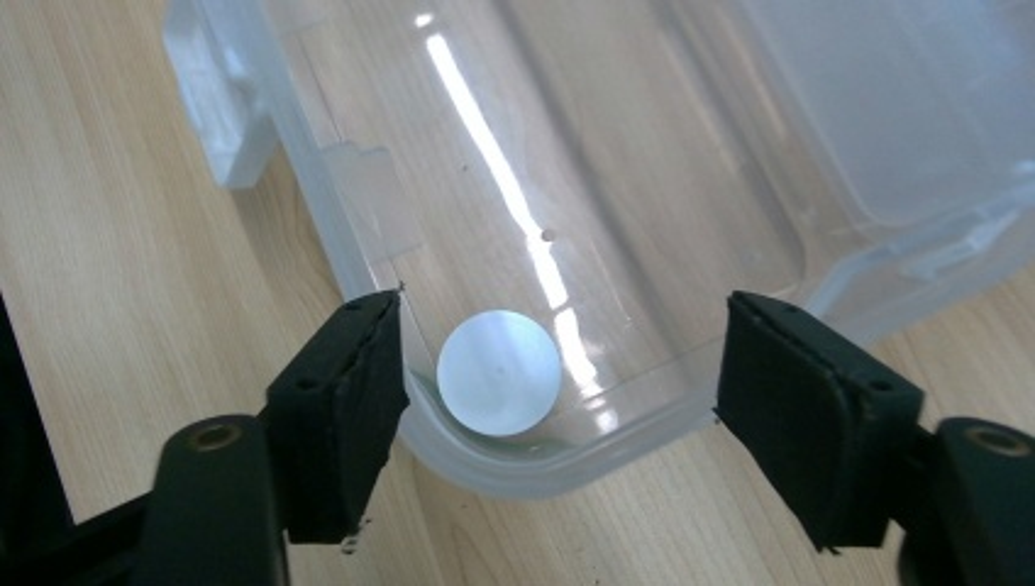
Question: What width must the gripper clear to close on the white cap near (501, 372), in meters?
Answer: 0.051m.

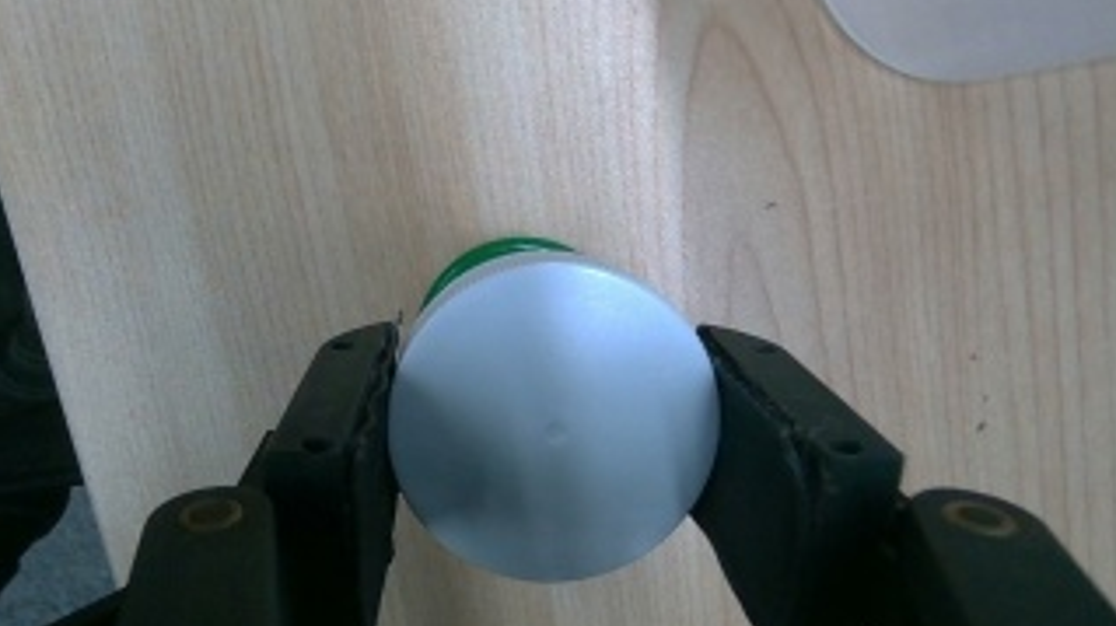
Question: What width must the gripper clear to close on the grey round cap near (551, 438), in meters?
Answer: 0.037m.

